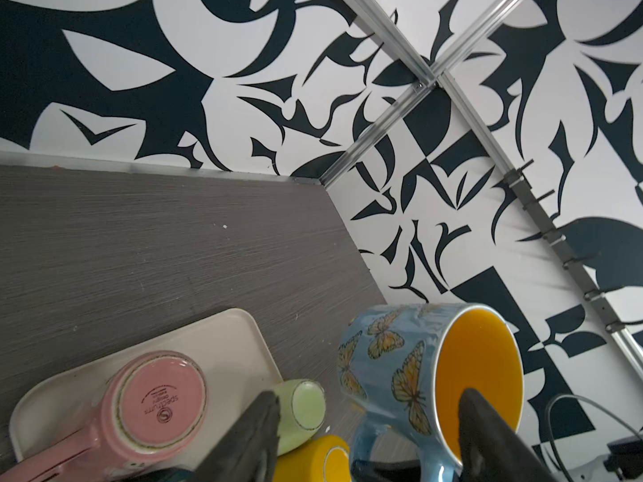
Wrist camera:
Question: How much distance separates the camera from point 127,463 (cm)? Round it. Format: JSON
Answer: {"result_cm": 26}

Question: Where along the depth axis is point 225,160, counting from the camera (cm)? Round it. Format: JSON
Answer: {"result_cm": 68}

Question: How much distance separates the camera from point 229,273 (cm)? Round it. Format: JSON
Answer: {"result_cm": 55}

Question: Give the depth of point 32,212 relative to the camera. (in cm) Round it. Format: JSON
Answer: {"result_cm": 42}

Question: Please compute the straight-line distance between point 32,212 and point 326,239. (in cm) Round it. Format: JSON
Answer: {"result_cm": 53}

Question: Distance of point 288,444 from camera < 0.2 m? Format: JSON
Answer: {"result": false}

